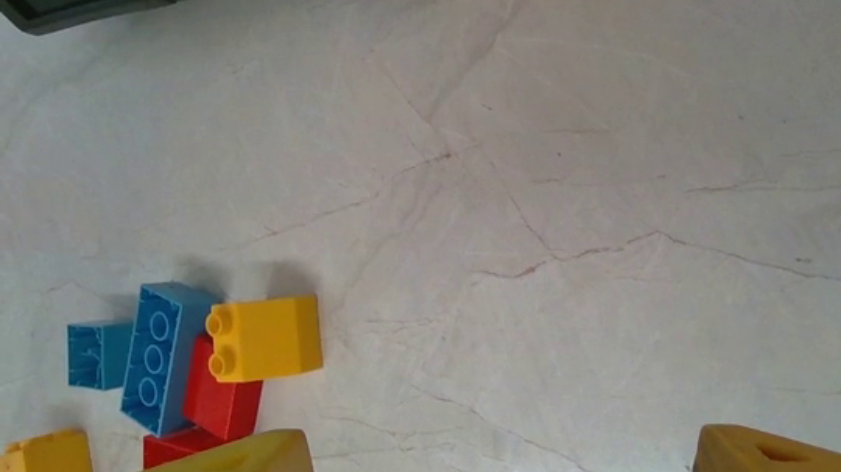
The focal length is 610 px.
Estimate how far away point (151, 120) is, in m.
0.32
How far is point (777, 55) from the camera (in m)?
0.18
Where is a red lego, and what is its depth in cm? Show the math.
Position in the image: (223, 408)
Edges: (188, 383), (260, 396)
Size in the image = sqrt((260 - 188)^2 + (396 - 383)^2) = 73 px
Actual size: about 3.4 cm
Depth = focal length * actual size / size in the image = 610 * 3.4 / 73 = 28.4 cm
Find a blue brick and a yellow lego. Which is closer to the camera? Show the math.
Blue brick: at (172, 313), depth: about 28.0 cm
Yellow lego: at (268, 338), depth: about 24.6 cm
Compare the depths: 24.6 < 28.0
Answer: yellow lego
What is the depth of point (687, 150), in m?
0.19
